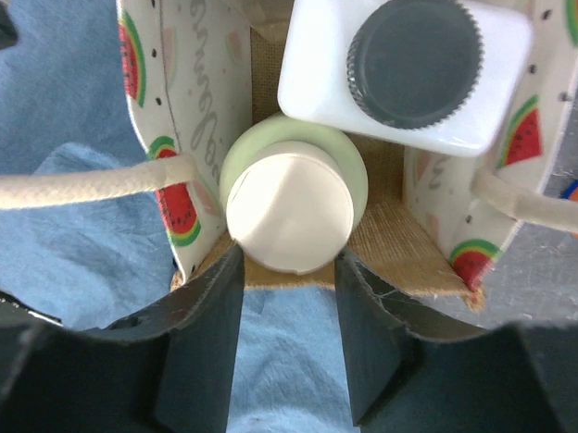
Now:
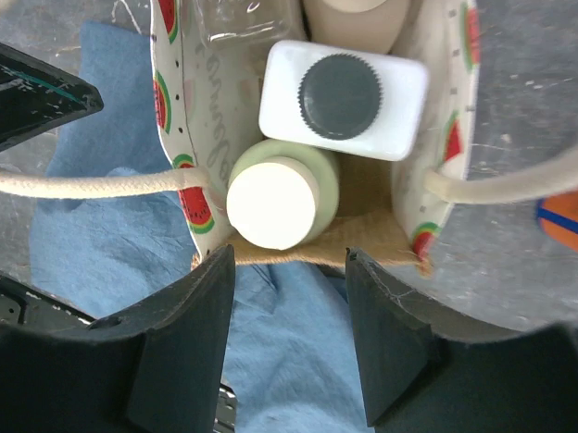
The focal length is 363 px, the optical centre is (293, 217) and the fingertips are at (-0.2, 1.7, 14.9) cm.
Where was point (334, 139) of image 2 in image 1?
[399, 126]
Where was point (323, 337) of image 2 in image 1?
[316, 337]
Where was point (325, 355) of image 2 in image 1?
[317, 356]
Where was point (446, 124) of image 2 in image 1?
[517, 113]
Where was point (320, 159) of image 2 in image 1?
[349, 147]
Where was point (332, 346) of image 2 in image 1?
[327, 347]
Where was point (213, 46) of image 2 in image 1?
out of view
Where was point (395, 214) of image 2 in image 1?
[413, 210]
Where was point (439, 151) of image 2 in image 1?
[501, 147]
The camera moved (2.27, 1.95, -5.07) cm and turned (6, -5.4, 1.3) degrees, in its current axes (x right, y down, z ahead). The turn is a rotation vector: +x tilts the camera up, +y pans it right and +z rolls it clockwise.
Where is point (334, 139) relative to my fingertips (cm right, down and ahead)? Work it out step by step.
Match in image 1: (399, 126)
Lens distortion: small
Without the rotation = (399, 126) rotated by (-6, 5.4, -1.3) degrees = (433, 161)
Parallax in x = 433 - 334 = 99 px
Pixels from centre = 433 - 293 = 140 px
Depth = (focal length * move right - pixels from centre * move ahead) / parallax = (363 * 2.27 - 140 * (-5.07)) / 99 = (824.01 - (-709.8)) / 99 = 1533.81 / 99 = 15.5 cm
Right of the camera = (x - centre x) * depth / focal length = (334 - 293) * 15.5 / 363 = 1.8 cm
Down from the camera = (y - centre y) * depth / focal length = (139 - 217) * 15.5 / 363 = -3.3 cm
Offset = (right, down, depth) - fingertips = (1.8, -3.3, 15.5) - (-0.2, 1.7, 14.9) = (2.0, -5.0, 0.6) cm
Is that point where the fingertips would close? no
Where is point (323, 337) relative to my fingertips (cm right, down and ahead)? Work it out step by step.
Match in image 1: (316, 337)
Lens distortion: small
Without the rotation = (316, 337) rotated by (-6, 5.4, -1.3) degrees = (356, 382)
Parallax in y = 382 - 337 = 45 px
Pixels from centre = 382 - 217 = 165 px
Depth = (focal length * move down - pixels from centre * move ahead) / parallax = (363 * 1.95 - 165 * (-5.07)) / 45 = (707.85 - (-836.55)) / 45 = 1544.4 / 45 = 34.3 cm
Right of the camera = (x - centre x) * depth / focal length = (323 - 293) * 34.3 / 363 = 2.8 cm
Down from the camera = (y - centre y) * depth / focal length = (337 - 217) * 34.3 / 363 = 11.3 cm
Offset = (right, down, depth) - fingertips = (2.8, 11.3, 34.3) - (-0.2, 1.7, 14.9) = (3.0, 9.6, 19.4) cm
Is that point where the fingertips would close? no
